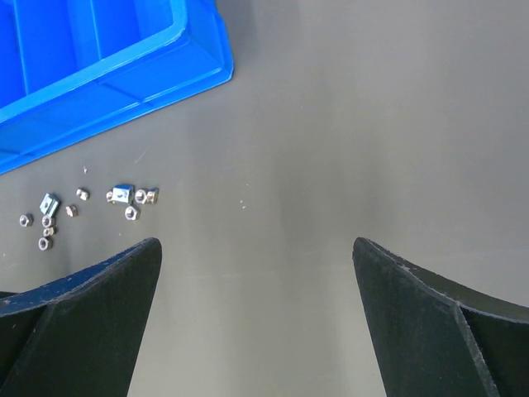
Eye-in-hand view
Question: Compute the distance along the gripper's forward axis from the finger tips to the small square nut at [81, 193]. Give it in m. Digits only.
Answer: 0.14

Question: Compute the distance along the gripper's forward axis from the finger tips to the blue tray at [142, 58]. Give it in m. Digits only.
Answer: 0.13

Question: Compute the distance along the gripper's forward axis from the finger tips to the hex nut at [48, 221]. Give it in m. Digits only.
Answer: 0.13

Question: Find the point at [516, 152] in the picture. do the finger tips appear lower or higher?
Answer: lower

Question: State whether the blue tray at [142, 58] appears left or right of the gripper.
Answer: left

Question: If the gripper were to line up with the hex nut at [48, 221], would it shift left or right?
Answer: left

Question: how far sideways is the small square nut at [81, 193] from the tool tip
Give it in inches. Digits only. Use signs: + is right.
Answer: -7

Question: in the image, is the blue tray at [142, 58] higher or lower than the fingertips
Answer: higher

